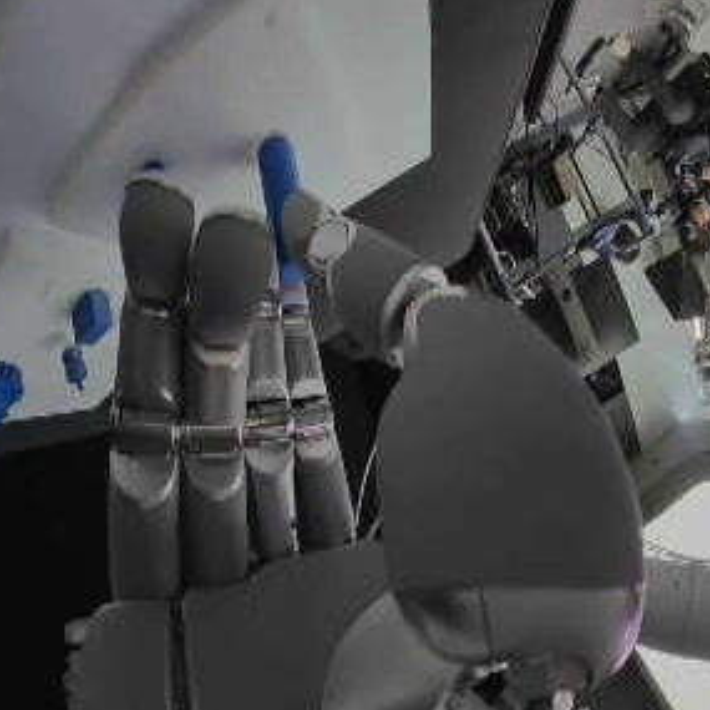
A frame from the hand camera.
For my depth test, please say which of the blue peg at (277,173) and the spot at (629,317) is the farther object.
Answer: the spot at (629,317)
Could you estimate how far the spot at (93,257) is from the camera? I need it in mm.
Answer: 134 millimeters
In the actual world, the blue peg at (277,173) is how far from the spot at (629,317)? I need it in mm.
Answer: 1327 millimeters
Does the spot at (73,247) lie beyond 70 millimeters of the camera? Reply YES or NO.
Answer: YES
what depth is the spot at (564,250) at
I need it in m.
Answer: 1.017 meters
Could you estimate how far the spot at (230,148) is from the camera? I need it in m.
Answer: 0.130 meters
